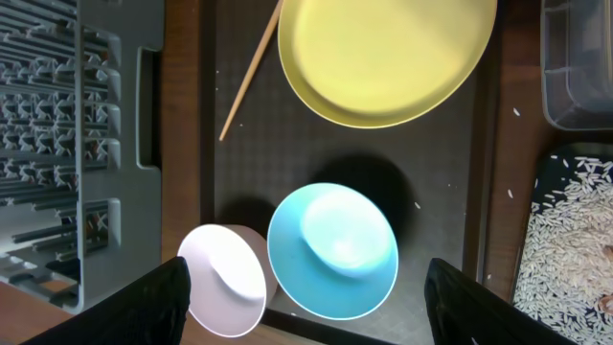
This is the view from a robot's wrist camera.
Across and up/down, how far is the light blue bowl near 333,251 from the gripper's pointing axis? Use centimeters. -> right 2.9 and down 13.3
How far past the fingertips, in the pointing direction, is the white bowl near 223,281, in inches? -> 8.5
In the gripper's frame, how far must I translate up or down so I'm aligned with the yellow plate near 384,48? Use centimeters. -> up 5.6
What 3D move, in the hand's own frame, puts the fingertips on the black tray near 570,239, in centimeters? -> right 20.1, down 7.2 and forward 12.0
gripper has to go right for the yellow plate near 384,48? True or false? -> True
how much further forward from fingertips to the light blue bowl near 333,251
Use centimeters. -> 18.1
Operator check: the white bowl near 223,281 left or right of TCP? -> left
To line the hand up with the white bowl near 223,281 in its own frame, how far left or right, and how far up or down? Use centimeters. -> left 9.9 and down 20.7
